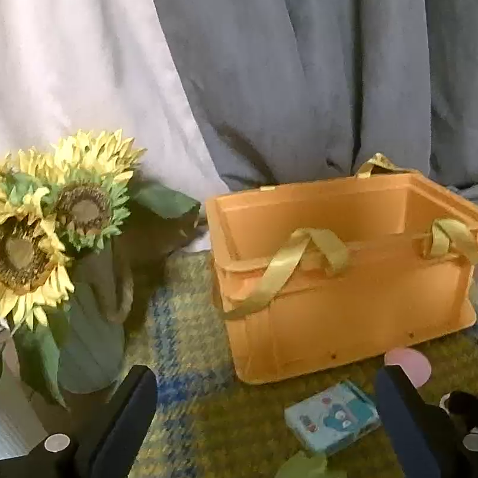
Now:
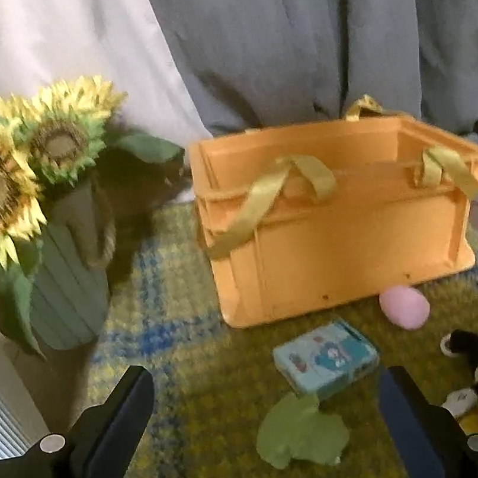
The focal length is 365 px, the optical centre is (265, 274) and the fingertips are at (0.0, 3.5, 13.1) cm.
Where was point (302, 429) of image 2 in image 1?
out of view
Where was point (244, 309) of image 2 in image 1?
[257, 367]
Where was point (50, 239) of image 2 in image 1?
[74, 299]
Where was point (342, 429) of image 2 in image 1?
out of view
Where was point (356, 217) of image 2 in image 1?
[366, 285]
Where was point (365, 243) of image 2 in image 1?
[373, 307]
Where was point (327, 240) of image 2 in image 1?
[338, 305]
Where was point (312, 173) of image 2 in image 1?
[327, 248]
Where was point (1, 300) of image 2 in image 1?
[25, 354]
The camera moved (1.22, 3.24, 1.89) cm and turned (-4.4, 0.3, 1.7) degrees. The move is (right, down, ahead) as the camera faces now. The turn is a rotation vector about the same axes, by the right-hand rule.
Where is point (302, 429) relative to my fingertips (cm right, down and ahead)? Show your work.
Same point in image 1: out of view, so can't triangulate
Estimated depth ≈ 21.5 cm
Right of the camera ≈ 2.3 cm
Down from the camera ≈ 9.7 cm
Offset = (right, down, depth) − fingertips = (2.3, 9.7, 21.5) − (0.0, 3.5, 13.1) = (2.3, 6.2, 8.4) cm
Between the fingers? no
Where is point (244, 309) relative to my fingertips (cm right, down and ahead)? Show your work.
Same point in image 1: (257, 367)
Lens distortion: too large to triangulate
Estimated depth ≈ 33.8 cm
Right of the camera = (x − centre x) × depth / focal length = (244 − 265) × 33.8 / 365 = -1.9 cm
Down from the camera = (y − centre y) × depth / focal length = (309 − 274) × 33.8 / 365 = 3.2 cm
Offset = (right, down, depth) − fingertips = (-1.9, 3.2, 33.8) − (0.0, 3.5, 13.1) = (-1.9, -0.3, 20.7) cm
Between the fingers? no
